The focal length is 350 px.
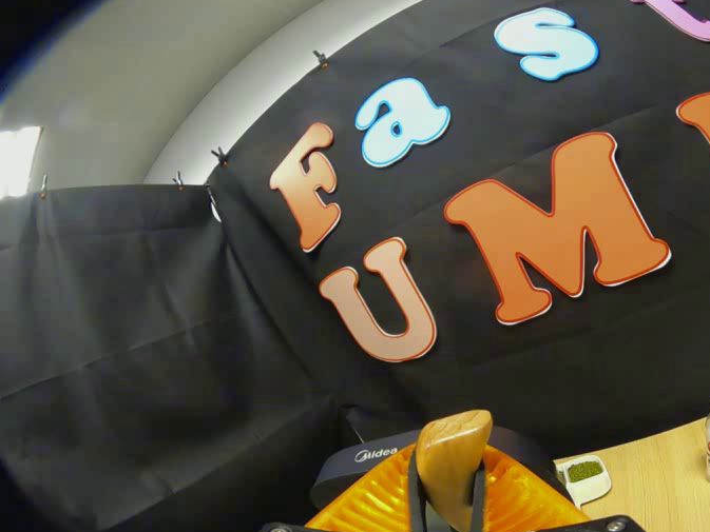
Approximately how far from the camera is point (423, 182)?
2.217ft

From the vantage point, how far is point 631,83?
1.231 ft

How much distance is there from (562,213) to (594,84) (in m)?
0.31

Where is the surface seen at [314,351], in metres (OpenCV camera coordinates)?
(-0.128, 0.282, 0.965)

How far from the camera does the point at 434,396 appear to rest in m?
0.74

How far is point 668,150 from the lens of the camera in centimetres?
35.9

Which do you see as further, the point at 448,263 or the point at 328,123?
the point at 328,123

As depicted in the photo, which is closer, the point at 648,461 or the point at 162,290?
the point at 648,461

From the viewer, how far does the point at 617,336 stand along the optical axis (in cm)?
45.6

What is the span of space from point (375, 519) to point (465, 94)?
29.67 inches

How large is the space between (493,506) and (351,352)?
0.88 m

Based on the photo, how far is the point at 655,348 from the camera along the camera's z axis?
1.337 feet

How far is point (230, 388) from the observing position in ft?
2.57

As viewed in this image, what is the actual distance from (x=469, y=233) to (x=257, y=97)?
37.30 inches

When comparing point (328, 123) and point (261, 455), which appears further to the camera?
point (328, 123)

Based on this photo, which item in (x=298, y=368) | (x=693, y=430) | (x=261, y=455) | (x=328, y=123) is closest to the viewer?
(x=693, y=430)

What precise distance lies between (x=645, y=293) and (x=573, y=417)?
33.8 cm

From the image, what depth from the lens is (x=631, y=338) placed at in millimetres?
439

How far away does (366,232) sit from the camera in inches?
30.69

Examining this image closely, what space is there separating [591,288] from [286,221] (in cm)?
79.7

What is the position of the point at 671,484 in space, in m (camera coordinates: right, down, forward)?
(0.460, 0.392, 0.226)

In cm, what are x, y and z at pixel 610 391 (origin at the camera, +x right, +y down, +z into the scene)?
(48.3, 27.9, 46.6)

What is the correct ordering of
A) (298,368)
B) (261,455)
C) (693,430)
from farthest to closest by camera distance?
(298,368) > (261,455) > (693,430)
